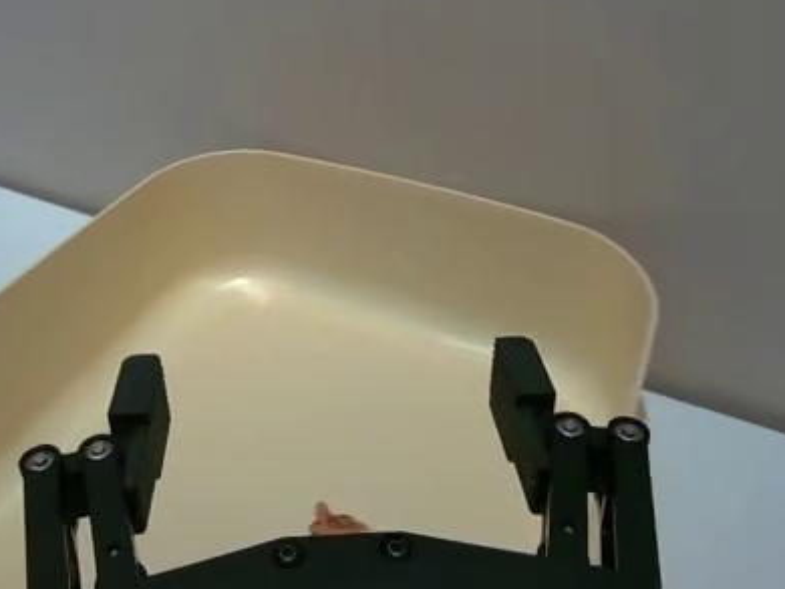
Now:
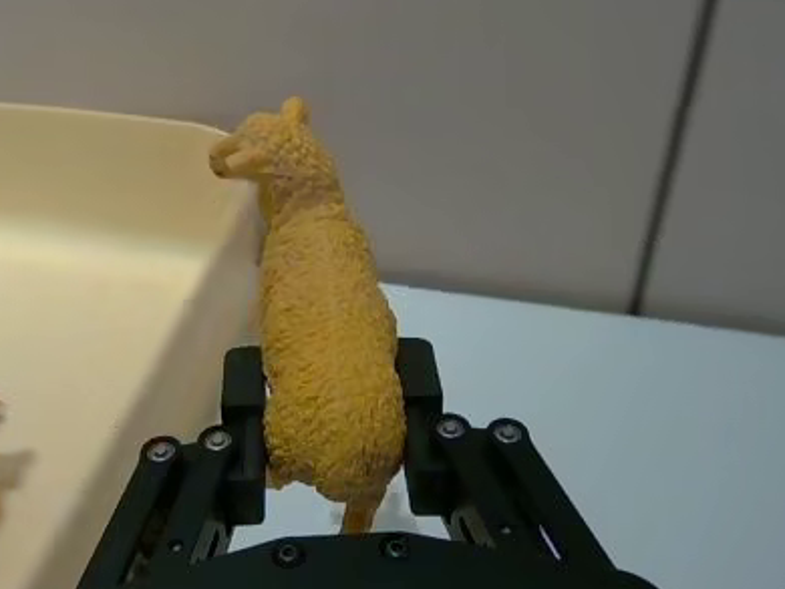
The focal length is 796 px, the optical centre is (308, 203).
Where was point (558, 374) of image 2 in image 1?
out of view
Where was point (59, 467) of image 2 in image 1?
out of view
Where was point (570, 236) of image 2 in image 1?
out of view
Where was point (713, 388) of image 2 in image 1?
out of view
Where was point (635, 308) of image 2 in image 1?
out of view
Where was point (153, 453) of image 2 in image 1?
on the gripper
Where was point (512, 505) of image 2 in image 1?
on the gripper
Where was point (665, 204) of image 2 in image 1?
out of view
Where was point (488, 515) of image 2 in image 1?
on the gripper
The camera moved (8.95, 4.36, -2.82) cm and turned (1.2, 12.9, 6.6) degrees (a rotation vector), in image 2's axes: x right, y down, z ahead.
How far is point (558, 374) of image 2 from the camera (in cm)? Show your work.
Same point in image 1: out of view, so can't triangulate
Estimated depth ≈ 34.8 cm
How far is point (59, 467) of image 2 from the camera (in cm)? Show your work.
Same point in image 1: out of view, so can't triangulate
Estimated depth ≈ 32.7 cm
